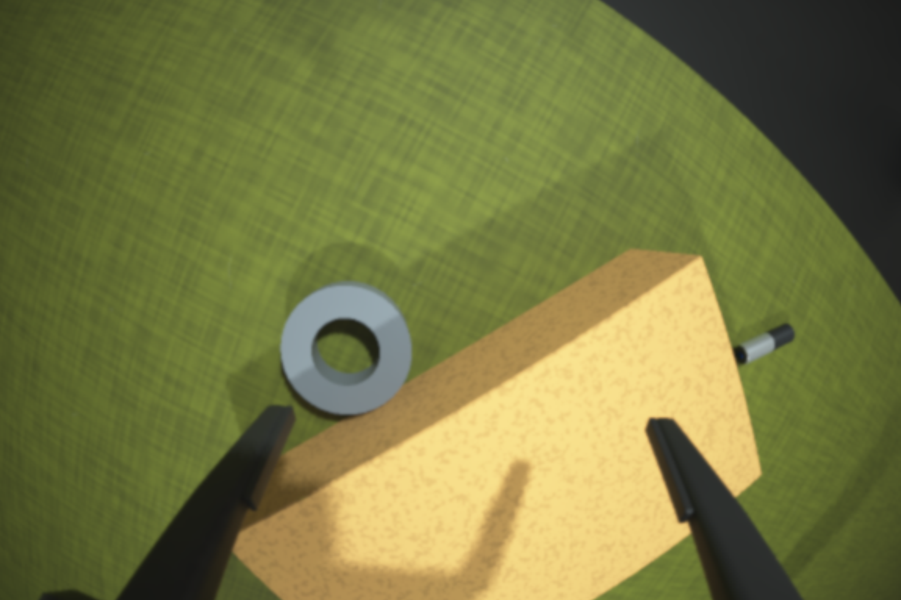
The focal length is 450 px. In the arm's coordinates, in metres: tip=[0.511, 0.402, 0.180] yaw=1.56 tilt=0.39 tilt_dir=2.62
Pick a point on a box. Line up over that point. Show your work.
Box: at (506, 474)
Where the gripper would land: (426, 326)
Error right in the picture ~ 0.026 m
Error up in the picture ~ -0.049 m
Picture right, in the arm's axes = (cos(yaw), sin(yaw)) = (cos(1.56), sin(1.56)) = (0.011, 1.000)
Picture up, in the arm's axes = (-sin(yaw), cos(yaw)) = (-1.000, 0.011)
Move = error right * picture right + error up * picture up = 0.026 * (0.011, 1.000) + (-0.049) * (-1.000, 0.011) = (0.049, 0.025) m
Goal = tip + move = (0.511, 0.402) + (0.049, 0.025) = (0.560, 0.427) m
Distance to move = sqrt(0.049**2 + 0.025**2) = 0.055 m
Already lined up (within 0.02 m)? 0.055 >= 0.02, so no
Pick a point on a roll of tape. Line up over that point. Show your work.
Roll of tape: at (330, 380)
Where the gripper would land: (426, 326)
Error right in the picture ~ -0.047 m
Error up in the picture ~ -0.022 m
Picture right, in the arm's axes = (cos(yaw), sin(yaw)) = (cos(1.56), sin(1.56)) = (0.011, 1.000)
Picture up, in the arm's axes = (-sin(yaw), cos(yaw)) = (-1.000, 0.011)
Move = error right * picture right + error up * picture up = -0.047 * (0.011, 1.000) + (-0.022) * (-1.000, 0.011) = (0.021, -0.047) m
Goal = tip + move = (0.511, 0.402) + (0.021, -0.047) = (0.532, 0.355) m
Distance to move = sqrt(0.021**2 + (-0.047)**2) = 0.051 m
Already lined up (within 0.02 m)? 0.051 >= 0.02, so no
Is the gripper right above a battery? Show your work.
Battery: at (764, 344)
Where the gripper would land: (426, 326)
Error right in the picture ~ 0.215 m
Error up in the picture ~ -0.013 m
Picture right, in the arm's axes = (cos(yaw), sin(yaw)) = (cos(1.56), sin(1.56)) = (0.011, 1.000)
Picture up, in the arm's axes = (-sin(yaw), cos(yaw)) = (-1.000, 0.011)
Move = error right * picture right + error up * picture up = 0.215 * (0.011, 1.000) + (-0.013) * (-1.000, 0.011) = (0.015, 0.215) m
Goal = tip + move = (0.511, 0.402) + (0.015, 0.215) = (0.526, 0.617) m
Distance to move = sqrt(0.015**2 + 0.215**2) = 0.216 m
Lined up (within 0.02 m)? 0.216 >= 0.02, so no
